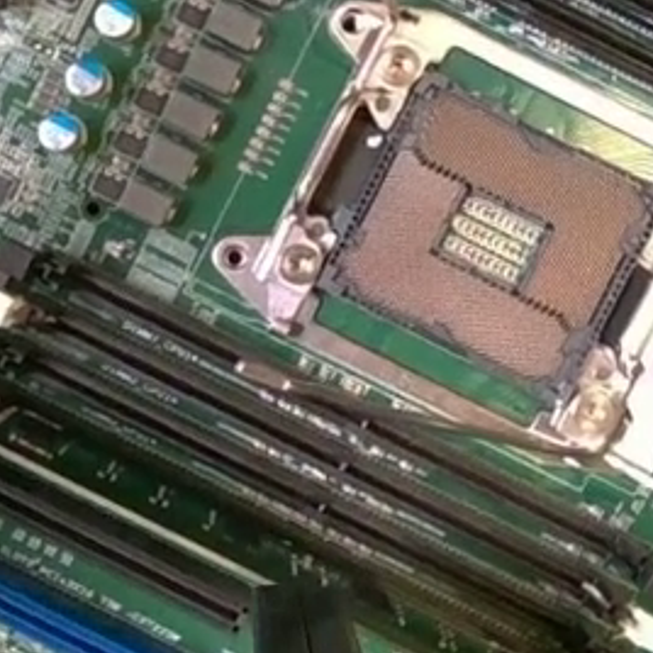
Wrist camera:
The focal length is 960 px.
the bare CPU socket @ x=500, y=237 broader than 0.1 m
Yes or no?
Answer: no
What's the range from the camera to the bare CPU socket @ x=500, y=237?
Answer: 0.206 m
